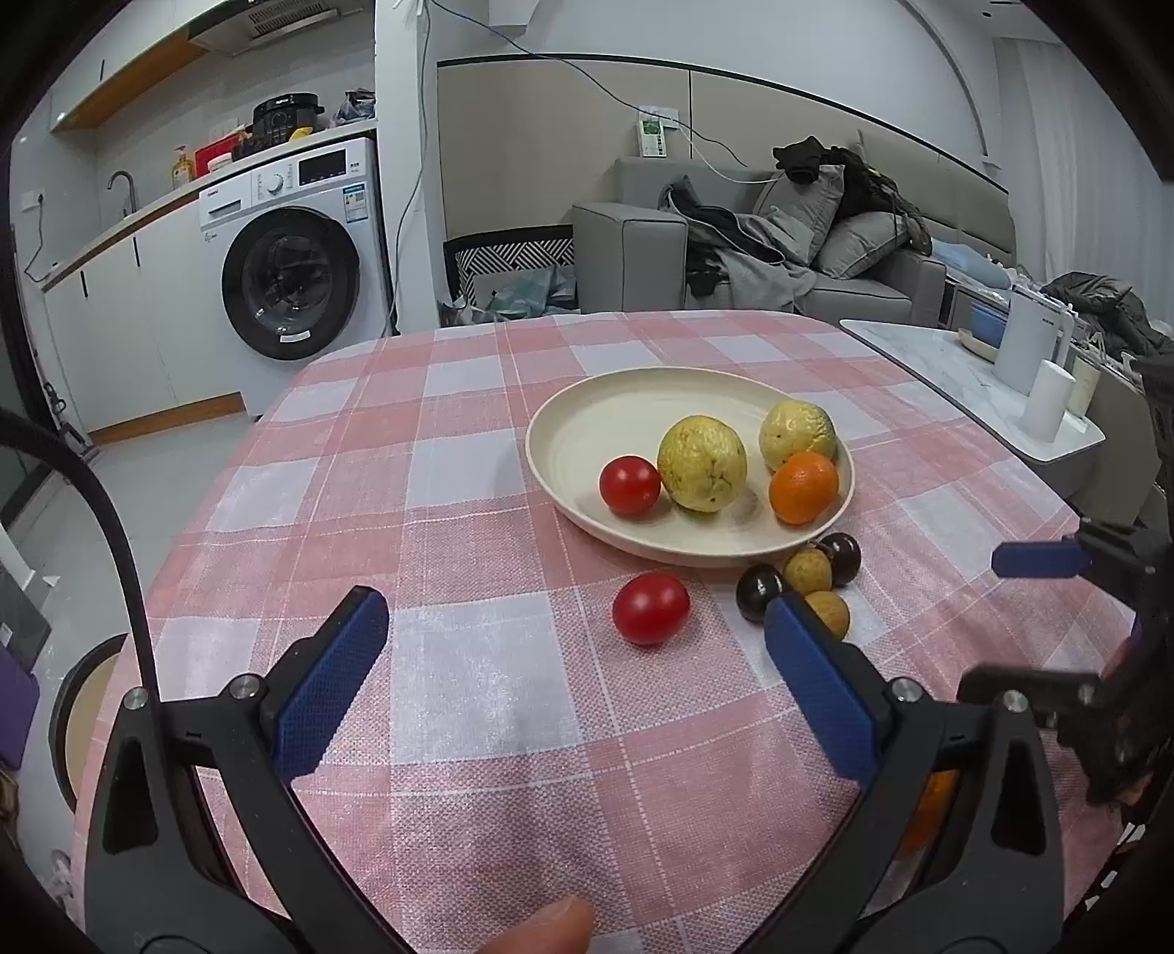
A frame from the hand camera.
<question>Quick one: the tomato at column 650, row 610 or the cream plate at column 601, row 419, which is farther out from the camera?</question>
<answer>the cream plate</answer>
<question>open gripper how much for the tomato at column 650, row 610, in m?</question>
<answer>0.031 meters</answer>
